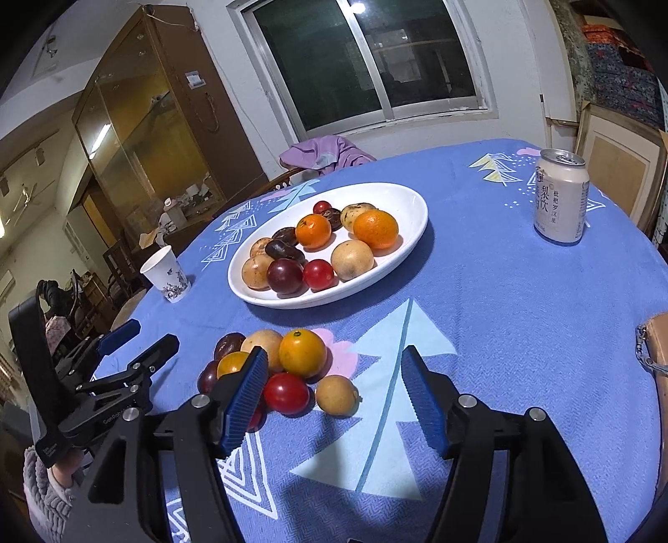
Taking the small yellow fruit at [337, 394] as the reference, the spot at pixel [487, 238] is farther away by 8.8 cm.
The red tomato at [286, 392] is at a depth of 16.5 cm.
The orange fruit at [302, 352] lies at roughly 18.0 cm from the camera.
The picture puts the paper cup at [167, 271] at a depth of 36.1 cm.
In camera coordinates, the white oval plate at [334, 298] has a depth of 22.4 cm.
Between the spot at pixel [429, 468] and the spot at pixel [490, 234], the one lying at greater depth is the spot at pixel [490, 234].
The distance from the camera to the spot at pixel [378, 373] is 18.0 cm.
